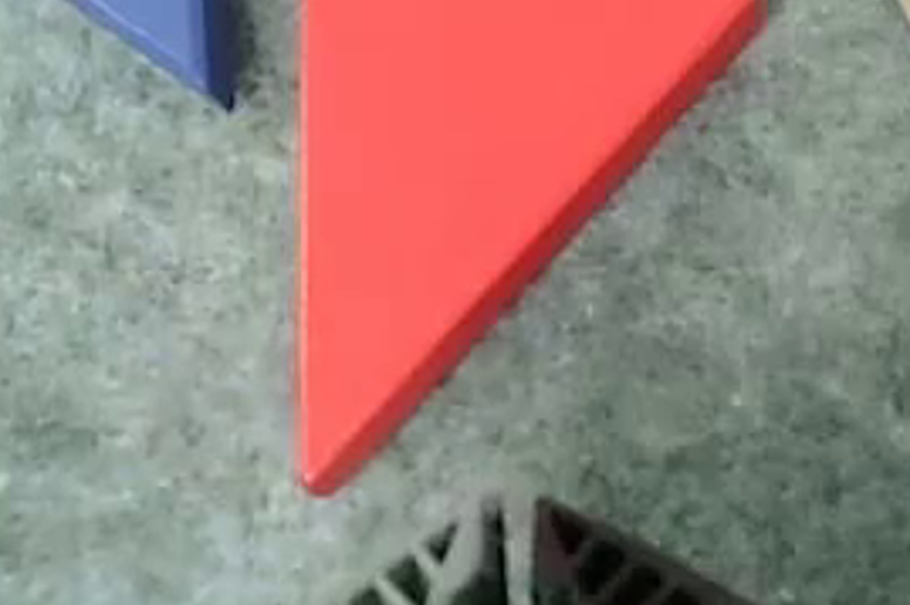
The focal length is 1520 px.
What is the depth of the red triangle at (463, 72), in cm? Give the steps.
Physical size ≈ 4.4 cm
Endpoints: (299, 72), (722, 72)
Size in pixels = 722 − 299 = 423 px
Distance = focal length × physical size / size in pixels = 1520 × 4.4 / 423 = 15.8 cm
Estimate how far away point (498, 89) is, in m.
0.156
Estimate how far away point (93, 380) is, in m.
0.165
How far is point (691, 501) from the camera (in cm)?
15.2
